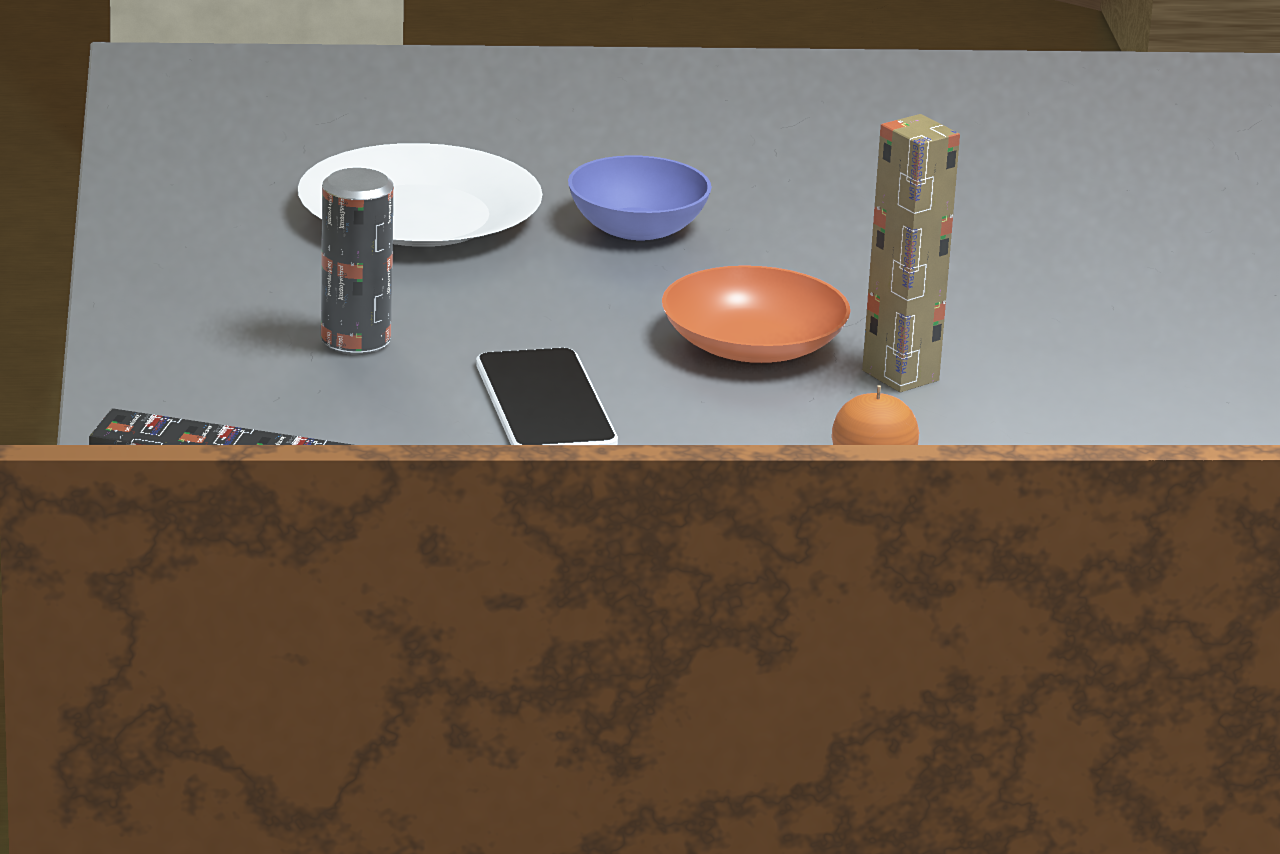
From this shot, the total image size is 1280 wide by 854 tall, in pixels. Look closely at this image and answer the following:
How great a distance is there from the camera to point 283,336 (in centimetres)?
318.0

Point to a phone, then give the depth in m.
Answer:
(545, 398), 3.086 m

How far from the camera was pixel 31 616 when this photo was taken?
248.8cm

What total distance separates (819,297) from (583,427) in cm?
27.6

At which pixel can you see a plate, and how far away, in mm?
[437, 190], 3429 mm

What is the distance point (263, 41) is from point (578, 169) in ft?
6.45

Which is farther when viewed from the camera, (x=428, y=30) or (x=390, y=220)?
(x=428, y=30)

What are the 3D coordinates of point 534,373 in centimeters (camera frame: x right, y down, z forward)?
(-7.9, -4.0, 312.3)

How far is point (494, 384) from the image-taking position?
310.3 cm

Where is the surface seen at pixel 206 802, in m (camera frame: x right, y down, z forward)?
(-0.264, 0.229, 2.557)

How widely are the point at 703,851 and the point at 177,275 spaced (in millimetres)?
866

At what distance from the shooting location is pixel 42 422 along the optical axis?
4.77 m

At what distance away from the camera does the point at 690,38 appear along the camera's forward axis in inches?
233.03

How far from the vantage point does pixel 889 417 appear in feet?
9.79

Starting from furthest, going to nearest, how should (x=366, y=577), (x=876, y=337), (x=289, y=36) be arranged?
(x=289, y=36) → (x=876, y=337) → (x=366, y=577)

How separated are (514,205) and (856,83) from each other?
0.44m

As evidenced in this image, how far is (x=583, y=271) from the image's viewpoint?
10.857 feet

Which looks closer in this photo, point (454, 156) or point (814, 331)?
point (814, 331)

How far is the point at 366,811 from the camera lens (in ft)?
8.43
